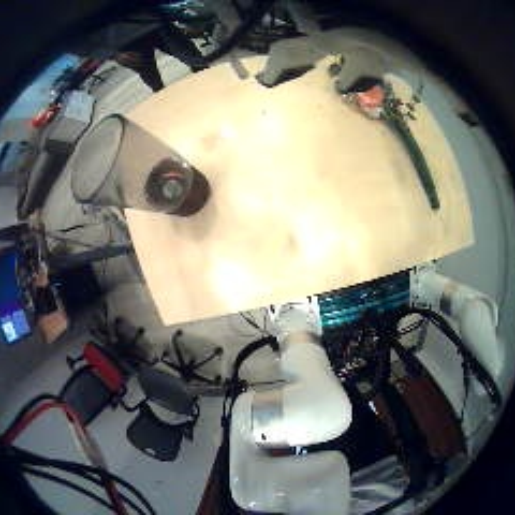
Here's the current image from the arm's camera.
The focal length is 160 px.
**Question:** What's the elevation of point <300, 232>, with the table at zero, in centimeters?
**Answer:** 0.0 cm

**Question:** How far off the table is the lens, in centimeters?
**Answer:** 37.2 cm

